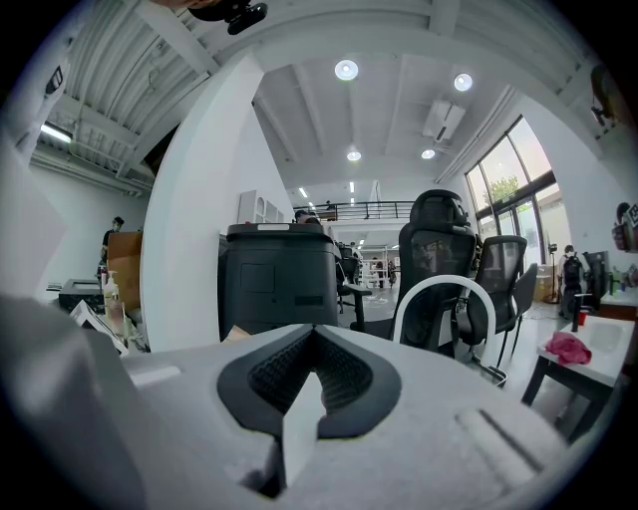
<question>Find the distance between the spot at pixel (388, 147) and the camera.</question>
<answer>~4.2 m</answer>
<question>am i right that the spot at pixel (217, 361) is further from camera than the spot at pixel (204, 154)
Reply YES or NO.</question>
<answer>NO</answer>
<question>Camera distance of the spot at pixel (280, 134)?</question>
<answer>~4.3 m</answer>
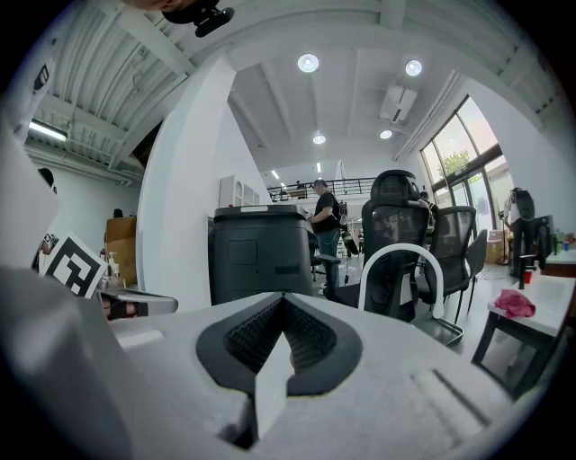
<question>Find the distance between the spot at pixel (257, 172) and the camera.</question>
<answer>~3.3 m</answer>
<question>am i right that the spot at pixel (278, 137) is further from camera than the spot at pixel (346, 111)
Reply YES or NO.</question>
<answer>YES</answer>
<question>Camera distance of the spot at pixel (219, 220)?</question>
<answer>~0.7 m</answer>
